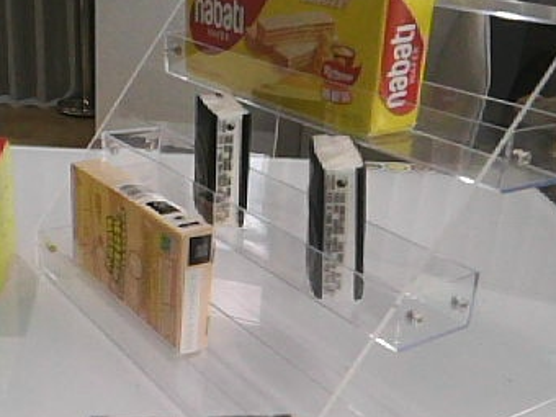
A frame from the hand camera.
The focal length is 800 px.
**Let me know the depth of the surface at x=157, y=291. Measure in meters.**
That's 0.50 m.

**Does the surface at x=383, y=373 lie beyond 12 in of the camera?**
Yes.

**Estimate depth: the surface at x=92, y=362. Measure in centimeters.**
Around 48 cm.

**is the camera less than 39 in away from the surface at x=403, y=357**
Yes.

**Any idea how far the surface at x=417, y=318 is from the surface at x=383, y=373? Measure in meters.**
~0.13 m

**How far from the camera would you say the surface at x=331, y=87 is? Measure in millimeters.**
483 mm, roughly.

